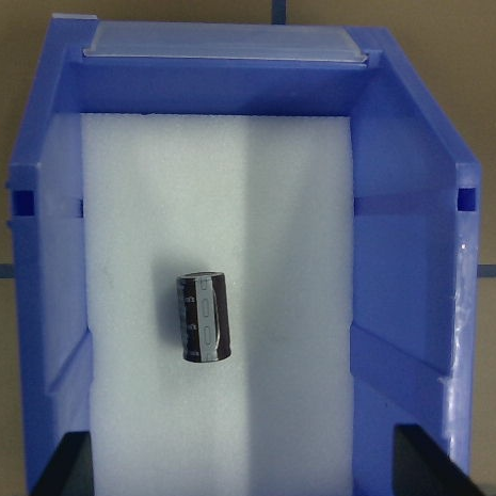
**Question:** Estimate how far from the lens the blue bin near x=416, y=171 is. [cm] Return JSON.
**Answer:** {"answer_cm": 27.1}

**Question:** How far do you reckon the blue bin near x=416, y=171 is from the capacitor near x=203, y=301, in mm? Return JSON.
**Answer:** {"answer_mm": 143}

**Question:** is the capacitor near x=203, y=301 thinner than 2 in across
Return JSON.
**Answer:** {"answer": true}

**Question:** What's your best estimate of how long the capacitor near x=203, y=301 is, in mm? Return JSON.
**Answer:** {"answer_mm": 56}

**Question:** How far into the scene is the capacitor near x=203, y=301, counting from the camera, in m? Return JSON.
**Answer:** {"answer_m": 0.303}

